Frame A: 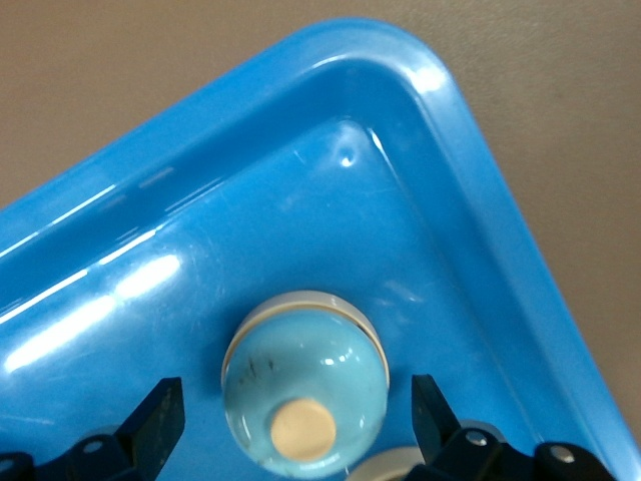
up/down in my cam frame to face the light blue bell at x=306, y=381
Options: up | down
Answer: up
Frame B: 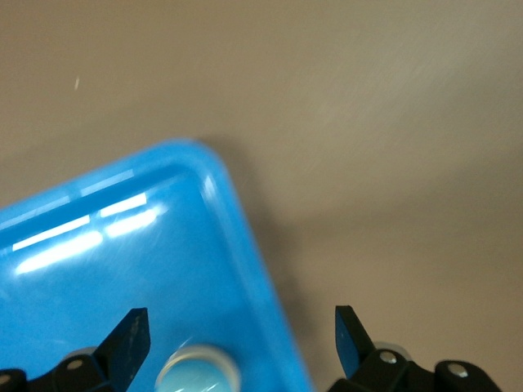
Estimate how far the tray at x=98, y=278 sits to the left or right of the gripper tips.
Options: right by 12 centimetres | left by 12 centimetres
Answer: left by 12 centimetres
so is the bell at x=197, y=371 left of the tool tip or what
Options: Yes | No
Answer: Yes
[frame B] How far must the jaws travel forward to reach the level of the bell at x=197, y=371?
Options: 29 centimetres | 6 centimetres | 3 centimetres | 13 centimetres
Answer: 6 centimetres
